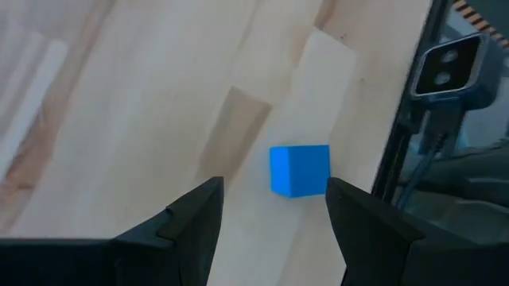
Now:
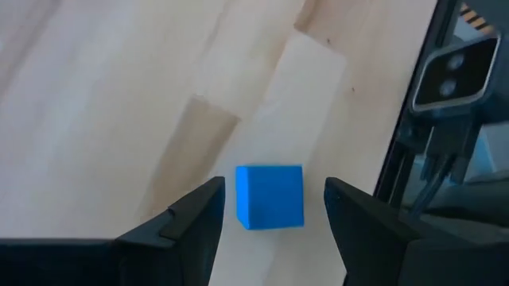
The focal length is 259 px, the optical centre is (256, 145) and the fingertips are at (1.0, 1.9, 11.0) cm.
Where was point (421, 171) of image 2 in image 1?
[418, 147]
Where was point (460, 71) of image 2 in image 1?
[452, 65]
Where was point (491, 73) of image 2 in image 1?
[480, 67]
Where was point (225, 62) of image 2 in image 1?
[257, 57]
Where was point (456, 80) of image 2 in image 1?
[449, 72]
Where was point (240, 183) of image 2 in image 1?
[275, 161]
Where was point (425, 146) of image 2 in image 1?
[420, 127]
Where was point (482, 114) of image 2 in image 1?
[468, 101]
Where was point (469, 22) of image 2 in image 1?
[465, 17]
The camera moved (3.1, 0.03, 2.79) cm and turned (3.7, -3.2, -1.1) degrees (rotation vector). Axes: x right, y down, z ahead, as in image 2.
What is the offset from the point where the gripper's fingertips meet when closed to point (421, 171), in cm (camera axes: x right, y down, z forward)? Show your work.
Match in image 1: (418, 147)
Lens distortion: small
Corrected for the turn = (418, 147) rotated by (-3.7, 3.2, 1.1) degrees = (439, 168)
Parallax in x = 439 - 421 = 18 px
Pixels from centre = 439 - 256 = 183 px
Depth = (focal length * move right - pixels from centre * move ahead) / parallax = (259 * 3.1 - 183 * 2.79) / 18 = (802.9 - 510.57) / 18 = 292.33 / 18 = 16.2 cm
Right of the camera = (x - centre x) * depth / focal length = (421 - 256) * 16.2 / 259 = 10.3 cm
Down from the camera = (y - centre y) * depth / focal length = (171 - 145) * 16.2 / 259 = 1.6 cm
From the fingertips = (right, down, depth) - fingertips = (10.3, 1.6, 16.2) - (1.0, 1.9, 11.0) = (9.3, -0.3, 5.2) cm
If I closed now, would that point be between the fingertips? no
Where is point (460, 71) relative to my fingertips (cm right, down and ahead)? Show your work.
Match in image 1: (452, 65)
Lens distortion: small, but the point shifts too little to triangulate reliably
Estimated depth: about 14.1 cm
Right of the camera: about 11.3 cm
Down from the camera: about -4.1 cm
From the fingertips = (right, down, depth) - fingertips = (11.3, -4.1, 14.1) - (1.0, 1.9, 11.0) = (10.3, -6.0, 3.1) cm
If I closed now, would that point be between the fingertips? no
